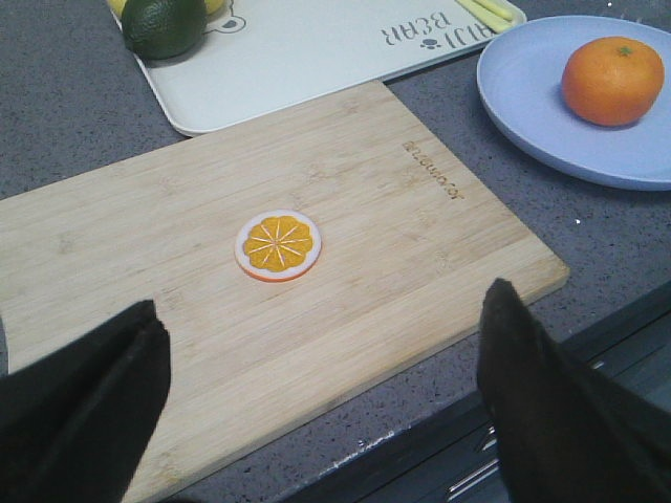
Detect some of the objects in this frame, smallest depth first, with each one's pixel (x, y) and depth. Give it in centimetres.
1. orange slice: [277, 245]; 33.9 cm
2. wooden cutting board: [414, 243]; 34.5 cm
3. orange fruit: [614, 81]; 39.7 cm
4. green avocado: [152, 29]; 46.8 cm
5. light blue plate: [519, 72]; 47.4 cm
6. white tray: [256, 58]; 51.1 cm

